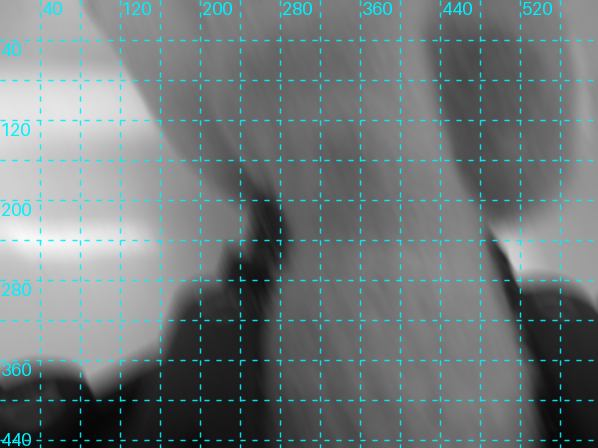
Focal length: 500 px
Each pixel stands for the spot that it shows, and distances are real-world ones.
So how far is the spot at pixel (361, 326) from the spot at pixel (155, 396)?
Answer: Around 1.1 in.
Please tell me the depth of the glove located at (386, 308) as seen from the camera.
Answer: Around 2.6 in.
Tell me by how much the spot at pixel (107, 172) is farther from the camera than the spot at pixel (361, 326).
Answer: Around 3.9 in.
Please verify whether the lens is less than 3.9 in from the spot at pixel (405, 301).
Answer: Yep.
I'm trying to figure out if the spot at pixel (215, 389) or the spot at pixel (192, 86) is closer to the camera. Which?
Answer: The spot at pixel (215, 389).
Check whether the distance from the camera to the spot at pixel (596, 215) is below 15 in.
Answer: Yep.
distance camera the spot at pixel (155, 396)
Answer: Around 2.4 in.
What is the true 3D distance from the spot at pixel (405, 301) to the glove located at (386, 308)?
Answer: Around 0.1 in.
